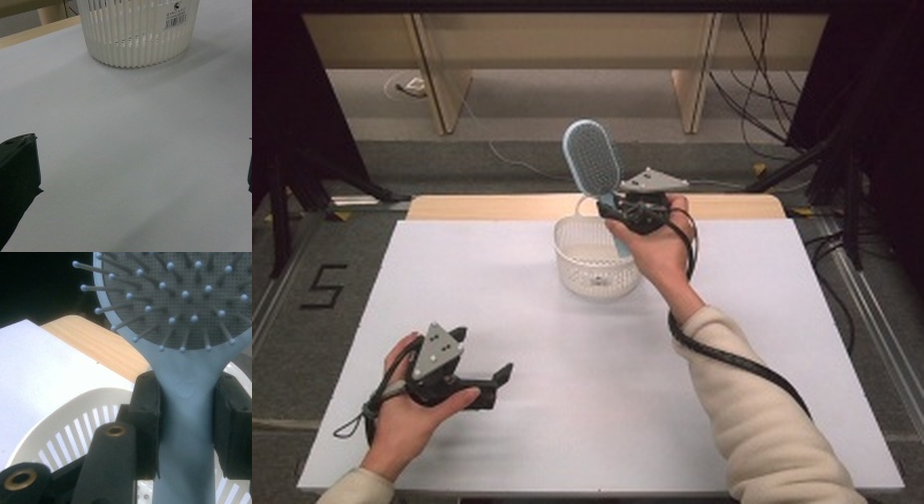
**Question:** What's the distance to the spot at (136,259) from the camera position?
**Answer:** 7.9 cm.

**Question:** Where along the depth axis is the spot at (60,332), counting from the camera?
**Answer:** 49.0 cm.

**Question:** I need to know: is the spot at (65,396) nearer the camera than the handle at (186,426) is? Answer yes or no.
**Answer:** No.

